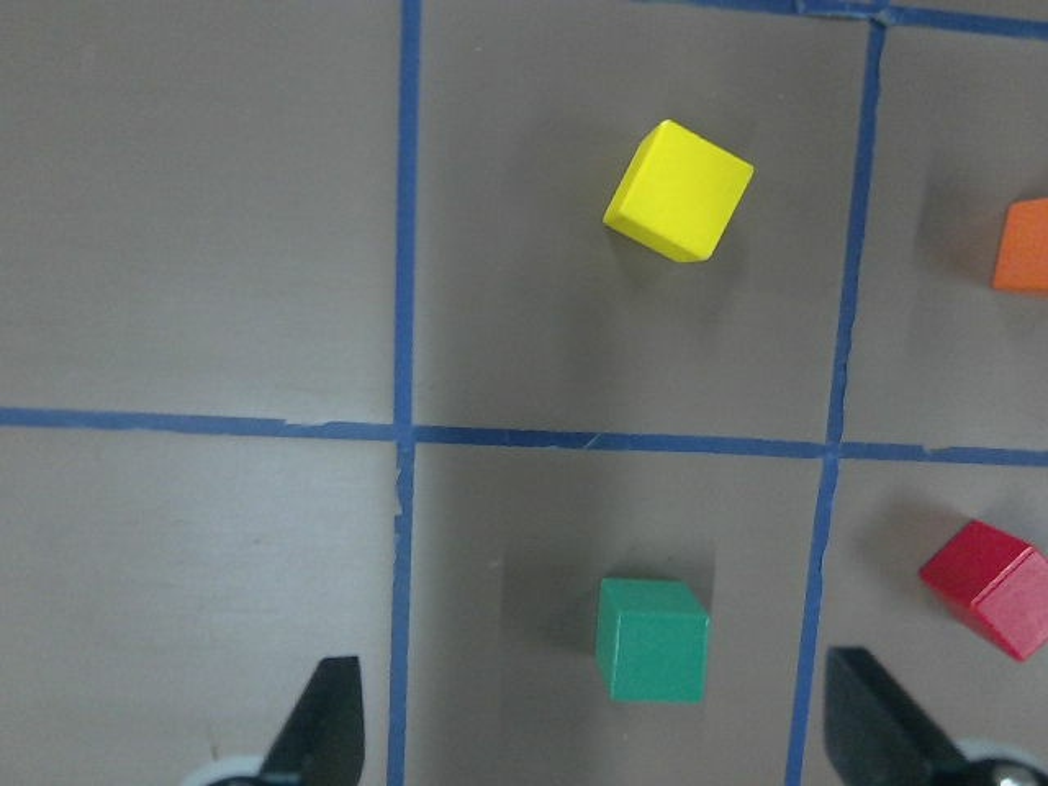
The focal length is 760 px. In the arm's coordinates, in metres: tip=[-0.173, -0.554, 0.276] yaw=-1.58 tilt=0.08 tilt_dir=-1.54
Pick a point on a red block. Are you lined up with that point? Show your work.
Red block: at (988, 573)
Going straight down, the gripper lands at: (515, 449)
Offset right in the picture ≈ 0.252 m
Offset up in the picture ≈ -0.072 m
Picture right, in the arm's axes = (cos(yaw), sin(yaw)) = (cos(-1.58), sin(-1.58)) = (-0.009, -1.000)
Picture up, in the arm's axes = (-sin(yaw), cos(yaw)) = (1.000, -0.009)
Move = offset right · picture right + offset up · picture up = 0.252 · (-0.009, -1.000) + (-0.072) · (1.000, -0.009) = (-0.074, -0.251) m
New position = tip + move = (-0.173, -0.554) + (-0.074, -0.251) = (-0.247, -0.805) m
Length of the move = √((-0.074)² + (-0.251)²) = 0.262 m
Lined up (within 0.02 m)? 0.262 ≥ 0.02, so no
